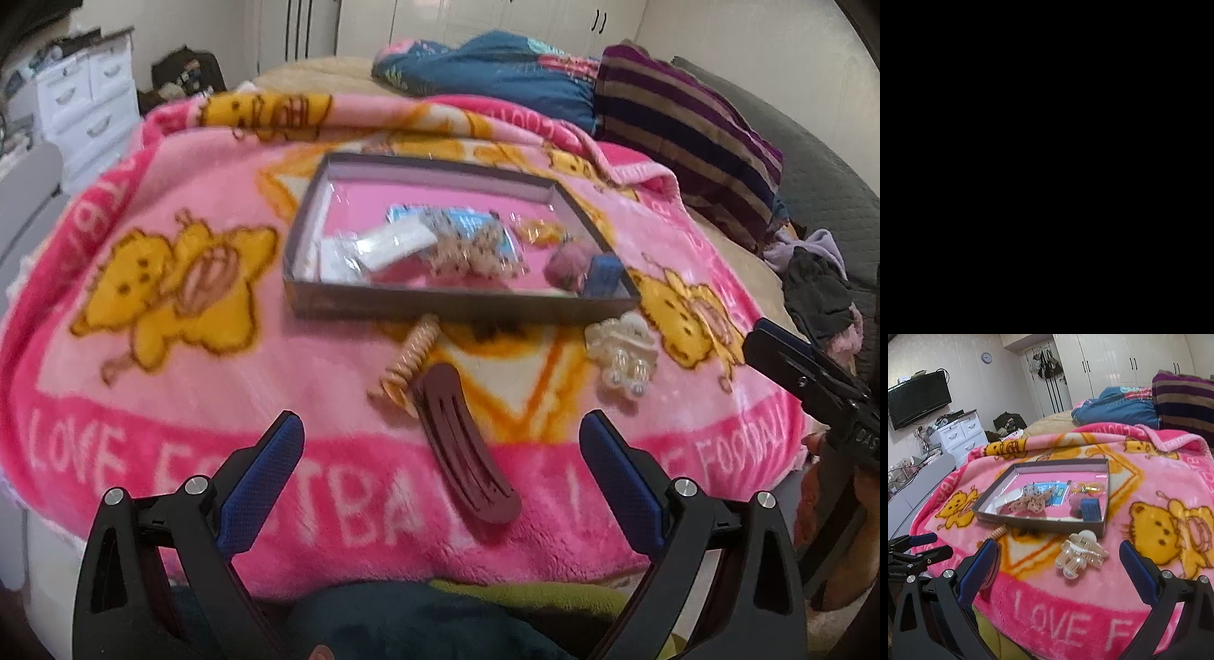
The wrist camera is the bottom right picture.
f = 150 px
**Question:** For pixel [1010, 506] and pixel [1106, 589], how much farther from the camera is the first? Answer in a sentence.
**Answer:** Along the viewing axis, pixel [1010, 506] lies beyond pixel [1106, 589] by 15 cm.

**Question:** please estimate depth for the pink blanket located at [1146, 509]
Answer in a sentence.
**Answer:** The distance from the camera to the pink blanket located at [1146, 509] is 26 cm.

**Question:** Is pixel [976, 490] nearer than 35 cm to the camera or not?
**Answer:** no

